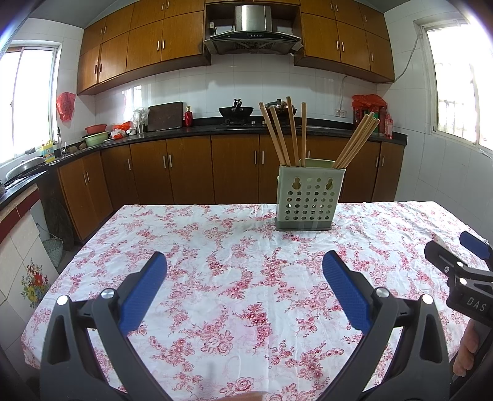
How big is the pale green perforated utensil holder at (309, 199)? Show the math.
Physical size ~ 14.3 cm
Opposite edges: (308, 230), (312, 159)
Size in pixels = sqrt((312 - 308)**2 + (230 - 159)**2) = 71 px
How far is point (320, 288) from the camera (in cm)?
23.2
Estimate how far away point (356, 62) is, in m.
1.155
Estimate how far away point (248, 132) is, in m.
1.296
